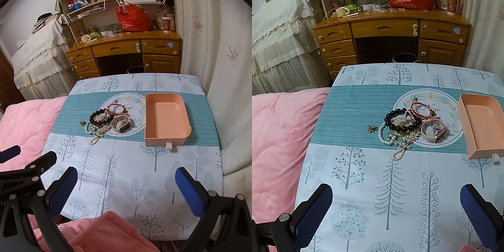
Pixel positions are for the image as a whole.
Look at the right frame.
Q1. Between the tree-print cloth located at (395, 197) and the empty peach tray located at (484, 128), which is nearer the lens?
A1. the tree-print cloth

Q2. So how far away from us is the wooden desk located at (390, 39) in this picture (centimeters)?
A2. about 129.3 centimeters

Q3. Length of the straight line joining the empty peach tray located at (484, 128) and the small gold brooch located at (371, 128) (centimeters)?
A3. about 31.1 centimeters

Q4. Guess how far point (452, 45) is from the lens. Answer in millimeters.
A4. about 885 millimeters

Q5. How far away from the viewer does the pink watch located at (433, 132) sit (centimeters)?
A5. about 35.9 centimeters

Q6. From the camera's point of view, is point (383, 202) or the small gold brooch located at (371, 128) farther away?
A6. the small gold brooch located at (371, 128)

